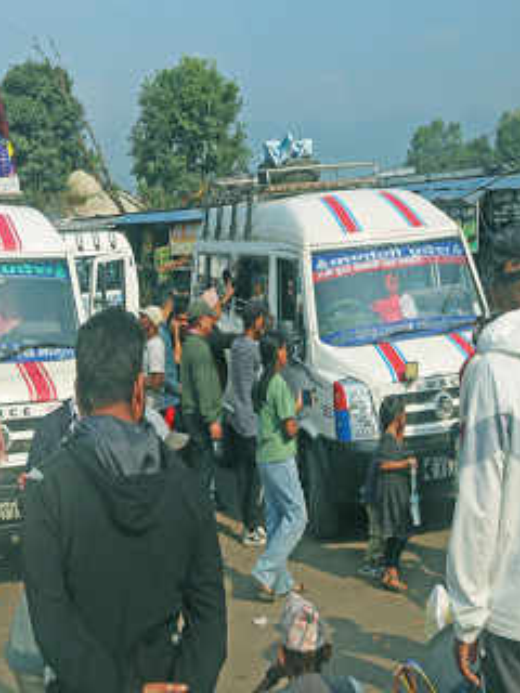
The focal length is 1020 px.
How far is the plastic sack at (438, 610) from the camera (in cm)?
414.3
